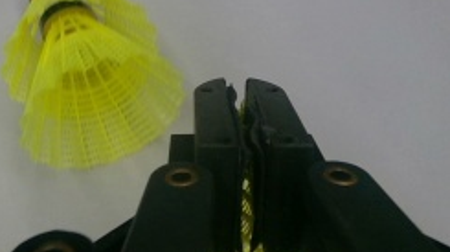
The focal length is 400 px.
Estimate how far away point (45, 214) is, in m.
0.167
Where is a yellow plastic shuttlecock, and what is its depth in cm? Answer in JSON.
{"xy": [92, 78], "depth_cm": 19.0}
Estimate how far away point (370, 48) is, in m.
0.227
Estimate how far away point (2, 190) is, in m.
0.170
